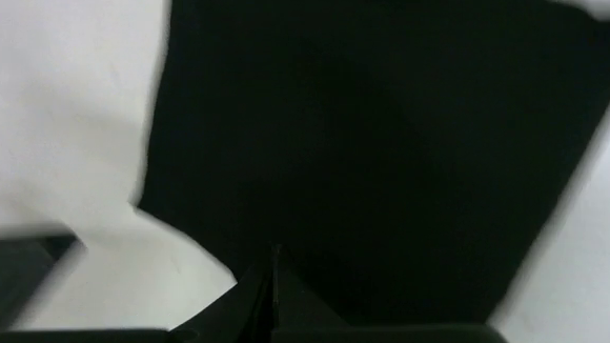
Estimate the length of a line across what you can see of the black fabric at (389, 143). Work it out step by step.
Real size: about 21.4 cm
Opposite edges: (161, 77), (560, 193)
Apparent size = sqrt((560 - 161)^2 + (193 - 77)^2) = 416 px
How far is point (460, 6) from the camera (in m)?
0.168
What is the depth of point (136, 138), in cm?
27.3
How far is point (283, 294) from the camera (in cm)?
9.8
